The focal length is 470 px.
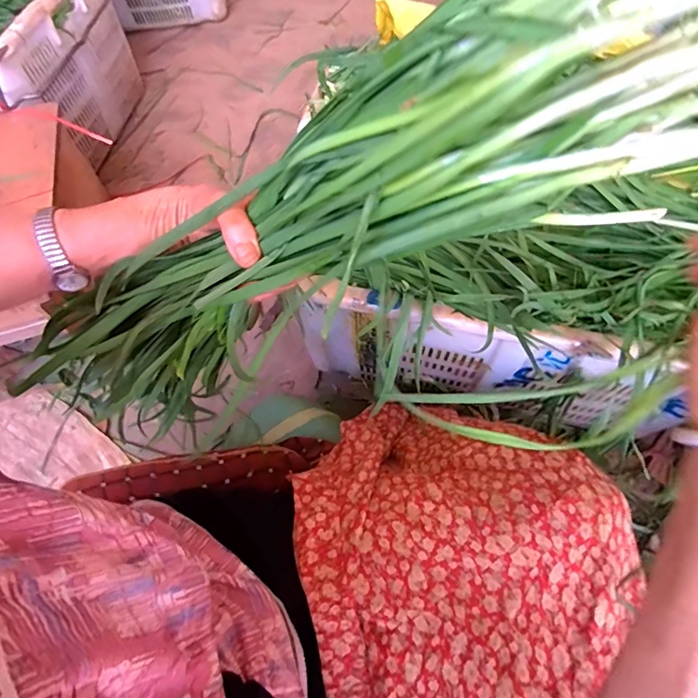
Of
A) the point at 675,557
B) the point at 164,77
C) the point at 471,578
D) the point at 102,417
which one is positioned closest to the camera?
the point at 675,557

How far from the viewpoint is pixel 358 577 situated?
412 millimetres

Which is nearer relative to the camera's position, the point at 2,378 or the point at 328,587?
the point at 328,587

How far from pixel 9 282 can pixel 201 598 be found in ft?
0.862

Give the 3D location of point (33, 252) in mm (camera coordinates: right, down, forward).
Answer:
(-234, -73, 339)

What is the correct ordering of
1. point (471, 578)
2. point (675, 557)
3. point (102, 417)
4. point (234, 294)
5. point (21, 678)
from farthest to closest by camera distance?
point (102, 417) → point (471, 578) → point (234, 294) → point (675, 557) → point (21, 678)

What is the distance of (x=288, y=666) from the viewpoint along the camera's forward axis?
0.365 m

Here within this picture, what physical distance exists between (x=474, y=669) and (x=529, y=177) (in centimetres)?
36.5

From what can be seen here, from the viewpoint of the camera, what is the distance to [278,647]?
373 mm

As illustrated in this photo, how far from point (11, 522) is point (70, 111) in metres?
1.094

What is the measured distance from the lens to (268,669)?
355 mm

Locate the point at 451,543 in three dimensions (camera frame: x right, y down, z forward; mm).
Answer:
(85, 161, 404)

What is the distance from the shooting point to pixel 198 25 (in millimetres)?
1428

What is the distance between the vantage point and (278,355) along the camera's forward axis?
0.896 m

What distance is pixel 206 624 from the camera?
289 millimetres

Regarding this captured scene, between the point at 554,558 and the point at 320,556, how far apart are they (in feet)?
0.633

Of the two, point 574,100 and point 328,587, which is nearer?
point 574,100

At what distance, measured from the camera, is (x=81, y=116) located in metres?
1.035

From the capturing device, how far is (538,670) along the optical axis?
1.207 ft

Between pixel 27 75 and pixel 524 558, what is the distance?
1.166 metres

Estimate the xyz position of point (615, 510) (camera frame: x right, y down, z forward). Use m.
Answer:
(0.224, 0.135, 0.405)

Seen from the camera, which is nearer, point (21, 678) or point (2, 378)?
point (21, 678)

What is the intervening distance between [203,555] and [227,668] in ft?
0.277
